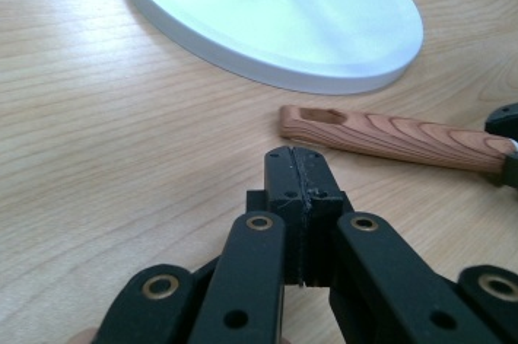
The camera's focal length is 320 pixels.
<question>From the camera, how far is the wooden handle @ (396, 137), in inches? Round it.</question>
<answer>6 inches or so.</answer>
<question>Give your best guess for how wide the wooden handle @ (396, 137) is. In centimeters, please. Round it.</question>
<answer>Best guess: 2 centimeters.</answer>
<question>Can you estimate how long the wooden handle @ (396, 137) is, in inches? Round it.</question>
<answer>Probably 4 inches.</answer>
